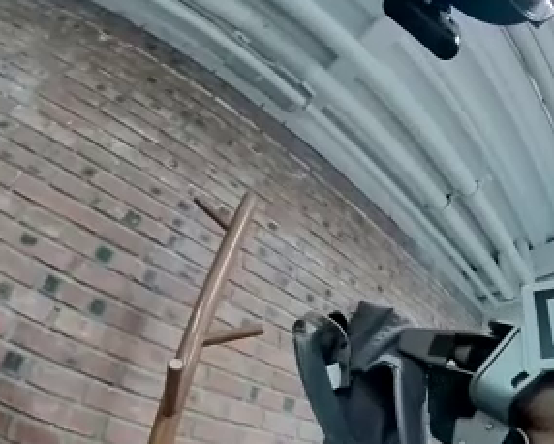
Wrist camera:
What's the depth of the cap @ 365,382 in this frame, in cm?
22.7
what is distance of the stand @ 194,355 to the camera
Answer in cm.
36.4
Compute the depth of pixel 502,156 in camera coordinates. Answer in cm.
150.0
